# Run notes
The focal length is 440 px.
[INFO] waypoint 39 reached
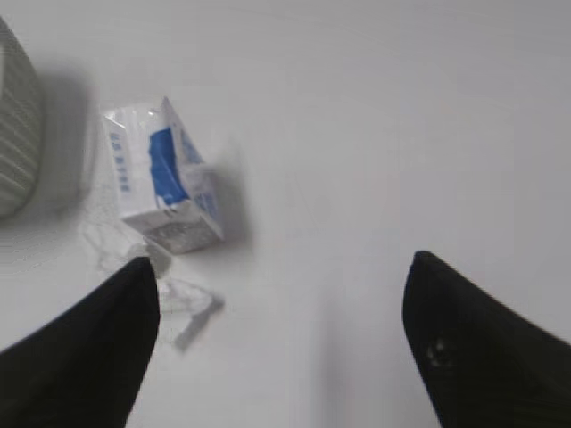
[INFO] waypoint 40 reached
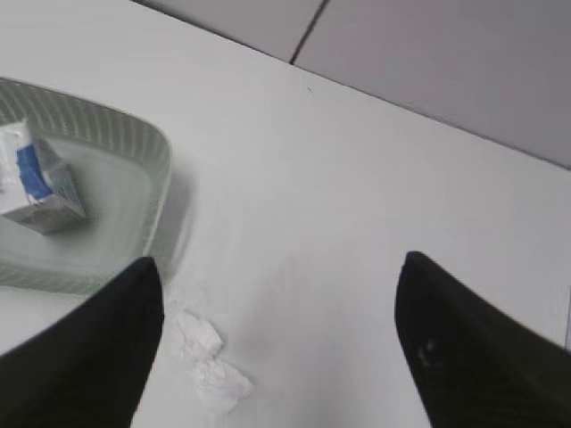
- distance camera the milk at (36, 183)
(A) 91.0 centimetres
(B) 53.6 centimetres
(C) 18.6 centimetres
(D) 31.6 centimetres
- (D) 31.6 centimetres
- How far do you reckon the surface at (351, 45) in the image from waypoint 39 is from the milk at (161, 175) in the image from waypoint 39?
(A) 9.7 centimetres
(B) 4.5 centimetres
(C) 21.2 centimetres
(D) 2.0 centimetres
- (C) 21.2 centimetres
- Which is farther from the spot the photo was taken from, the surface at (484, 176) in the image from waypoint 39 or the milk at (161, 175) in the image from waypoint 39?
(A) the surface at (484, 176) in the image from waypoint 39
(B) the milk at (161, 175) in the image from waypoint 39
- (A) the surface at (484, 176) in the image from waypoint 39
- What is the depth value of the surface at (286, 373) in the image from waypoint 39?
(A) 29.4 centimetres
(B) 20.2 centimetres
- (A) 29.4 centimetres
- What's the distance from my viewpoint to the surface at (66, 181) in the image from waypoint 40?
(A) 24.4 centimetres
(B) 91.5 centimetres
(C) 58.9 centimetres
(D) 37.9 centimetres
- (D) 37.9 centimetres
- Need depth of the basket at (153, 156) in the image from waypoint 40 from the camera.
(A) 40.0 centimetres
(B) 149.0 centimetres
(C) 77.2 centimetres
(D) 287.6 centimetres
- (A) 40.0 centimetres
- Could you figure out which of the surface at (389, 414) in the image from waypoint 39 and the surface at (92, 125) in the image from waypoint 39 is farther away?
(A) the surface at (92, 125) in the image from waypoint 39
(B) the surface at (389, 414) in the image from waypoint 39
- (A) the surface at (92, 125) in the image from waypoint 39
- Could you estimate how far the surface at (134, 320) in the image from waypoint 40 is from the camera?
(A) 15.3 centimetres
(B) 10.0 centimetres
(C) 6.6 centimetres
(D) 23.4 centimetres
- (B) 10.0 centimetres
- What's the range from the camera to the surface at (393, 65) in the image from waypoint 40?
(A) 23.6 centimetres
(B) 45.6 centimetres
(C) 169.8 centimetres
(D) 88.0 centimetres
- (B) 45.6 centimetres
